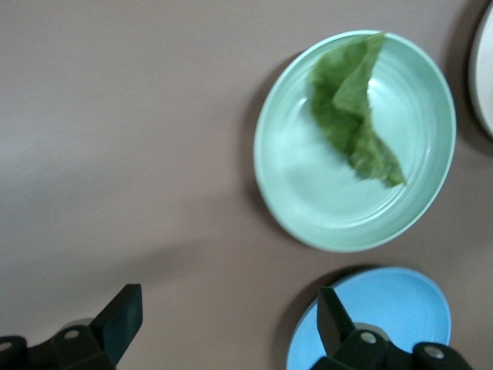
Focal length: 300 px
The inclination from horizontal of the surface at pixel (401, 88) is 19°.
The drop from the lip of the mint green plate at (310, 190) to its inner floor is 2.3 centimeters.
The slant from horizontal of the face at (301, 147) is 1°.
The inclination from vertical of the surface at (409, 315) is 85°.
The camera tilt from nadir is 16°.
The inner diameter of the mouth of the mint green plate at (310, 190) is 19.0 centimeters.
